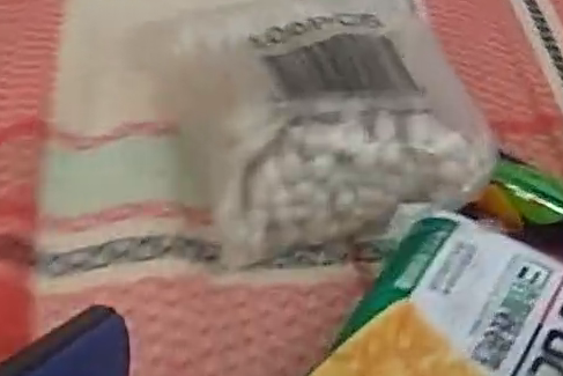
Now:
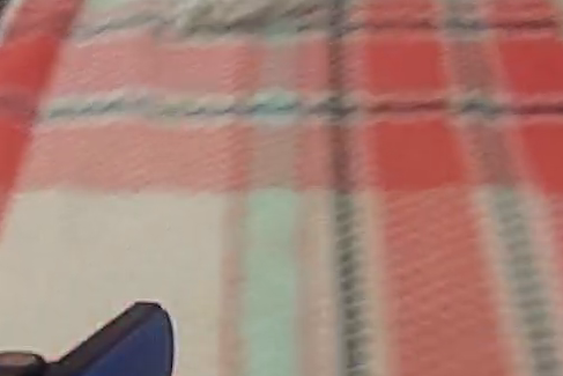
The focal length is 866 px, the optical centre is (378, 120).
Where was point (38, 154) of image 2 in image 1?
out of view
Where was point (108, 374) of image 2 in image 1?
on the gripper
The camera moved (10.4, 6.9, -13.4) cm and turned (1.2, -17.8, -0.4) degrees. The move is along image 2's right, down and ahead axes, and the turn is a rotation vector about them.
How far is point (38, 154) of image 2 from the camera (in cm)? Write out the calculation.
In image 1: out of view, so can't triangulate
Depth by eye: about 27.7 cm
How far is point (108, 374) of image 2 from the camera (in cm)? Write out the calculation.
In image 1: it moves with the camera, so can't triangulate
Depth by eye: about 11.1 cm
